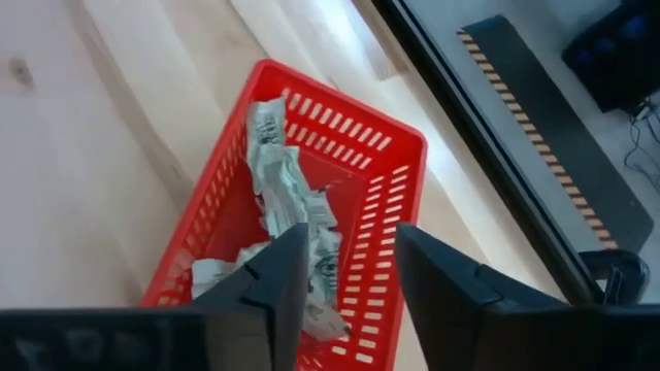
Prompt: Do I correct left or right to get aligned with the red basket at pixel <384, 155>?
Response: I'm going with right.

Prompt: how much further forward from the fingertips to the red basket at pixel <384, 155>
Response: Approximately 122 mm.

